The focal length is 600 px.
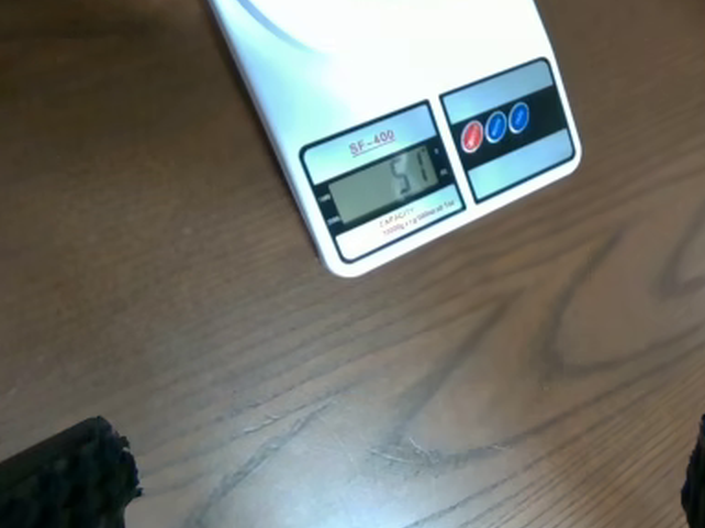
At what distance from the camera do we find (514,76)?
28.9 centimetres

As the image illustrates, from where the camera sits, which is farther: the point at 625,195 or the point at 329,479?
the point at 625,195

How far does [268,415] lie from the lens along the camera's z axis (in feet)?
0.896

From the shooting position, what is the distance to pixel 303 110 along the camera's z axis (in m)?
0.258

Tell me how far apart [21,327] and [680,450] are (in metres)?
0.348

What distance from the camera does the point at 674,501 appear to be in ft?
1.103

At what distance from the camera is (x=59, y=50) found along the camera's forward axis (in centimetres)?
25.4

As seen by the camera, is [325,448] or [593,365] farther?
[593,365]

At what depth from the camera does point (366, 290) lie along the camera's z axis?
287mm

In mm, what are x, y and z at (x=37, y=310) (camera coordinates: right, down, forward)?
(-124, 18, 249)

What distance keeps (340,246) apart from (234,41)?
97mm

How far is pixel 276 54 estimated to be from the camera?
0.254 meters

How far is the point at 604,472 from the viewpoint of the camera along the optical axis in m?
0.323

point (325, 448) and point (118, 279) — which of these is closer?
point (118, 279)

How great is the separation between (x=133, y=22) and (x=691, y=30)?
323mm

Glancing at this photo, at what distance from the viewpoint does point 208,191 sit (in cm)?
26.9

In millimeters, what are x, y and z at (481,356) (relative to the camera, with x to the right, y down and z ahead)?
(67, 48, 304)

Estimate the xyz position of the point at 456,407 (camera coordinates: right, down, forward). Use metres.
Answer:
(0.053, 0.073, 0.299)

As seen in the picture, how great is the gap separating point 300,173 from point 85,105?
9.1 centimetres

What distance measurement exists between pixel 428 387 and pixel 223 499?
0.347 feet

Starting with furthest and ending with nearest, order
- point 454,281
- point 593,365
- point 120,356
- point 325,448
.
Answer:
point 593,365 > point 454,281 > point 325,448 > point 120,356

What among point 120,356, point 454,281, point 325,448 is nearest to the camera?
point 120,356

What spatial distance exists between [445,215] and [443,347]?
0.219 ft
